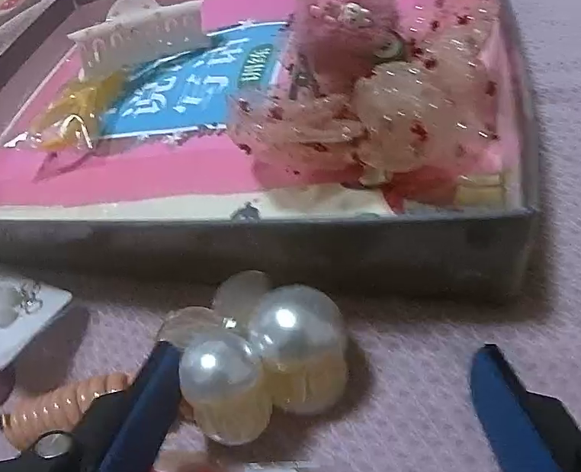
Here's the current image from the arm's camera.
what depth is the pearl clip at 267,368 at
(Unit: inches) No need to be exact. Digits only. 4
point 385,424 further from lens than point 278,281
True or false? false
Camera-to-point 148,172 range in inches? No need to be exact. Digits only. 8
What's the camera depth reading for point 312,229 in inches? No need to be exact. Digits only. 4
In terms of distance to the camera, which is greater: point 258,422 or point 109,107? point 109,107
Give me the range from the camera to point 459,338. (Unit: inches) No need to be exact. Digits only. 5
